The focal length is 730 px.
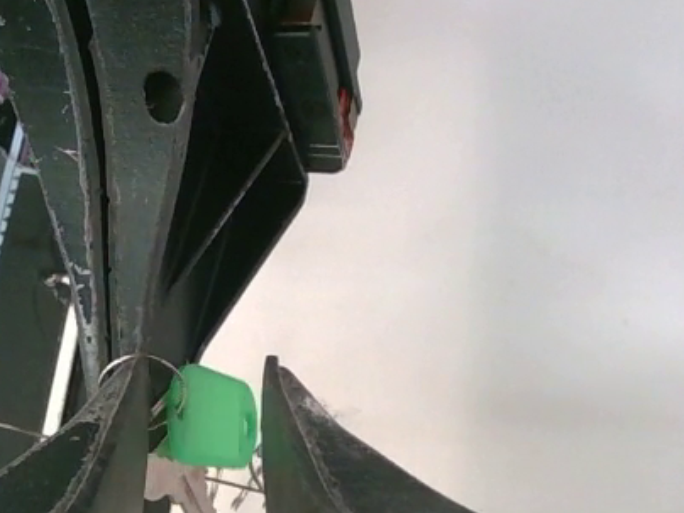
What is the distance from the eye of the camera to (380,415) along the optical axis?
1.651ft

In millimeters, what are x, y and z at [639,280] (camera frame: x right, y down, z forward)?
(206, 18, 560)

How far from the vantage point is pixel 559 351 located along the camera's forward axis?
1.755ft

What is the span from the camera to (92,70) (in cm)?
13.2

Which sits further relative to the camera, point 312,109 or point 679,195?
point 679,195

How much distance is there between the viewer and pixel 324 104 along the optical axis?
16.6cm

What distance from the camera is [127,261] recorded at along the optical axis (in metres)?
0.141

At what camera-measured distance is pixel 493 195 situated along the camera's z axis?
0.565m

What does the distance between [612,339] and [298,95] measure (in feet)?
1.432

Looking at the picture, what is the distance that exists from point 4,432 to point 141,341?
0.376m

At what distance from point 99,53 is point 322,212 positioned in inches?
16.41

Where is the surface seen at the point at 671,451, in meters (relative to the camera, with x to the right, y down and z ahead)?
(0.216, 0.131, 0.524)

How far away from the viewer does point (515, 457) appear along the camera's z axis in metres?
0.507

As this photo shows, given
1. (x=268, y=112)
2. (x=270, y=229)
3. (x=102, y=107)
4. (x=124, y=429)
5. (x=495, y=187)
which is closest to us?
(x=124, y=429)

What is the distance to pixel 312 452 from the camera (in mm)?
94

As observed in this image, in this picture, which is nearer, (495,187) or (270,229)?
(270,229)

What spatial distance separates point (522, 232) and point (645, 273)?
9.0 centimetres

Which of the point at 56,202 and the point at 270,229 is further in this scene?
the point at 270,229

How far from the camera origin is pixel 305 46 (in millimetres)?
151

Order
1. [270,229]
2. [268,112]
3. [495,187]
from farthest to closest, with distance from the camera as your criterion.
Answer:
[495,187] > [270,229] > [268,112]

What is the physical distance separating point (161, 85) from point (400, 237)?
0.422 m

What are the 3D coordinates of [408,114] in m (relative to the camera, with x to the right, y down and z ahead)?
(0.047, -0.107, 0.577)

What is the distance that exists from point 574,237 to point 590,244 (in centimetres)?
1.1
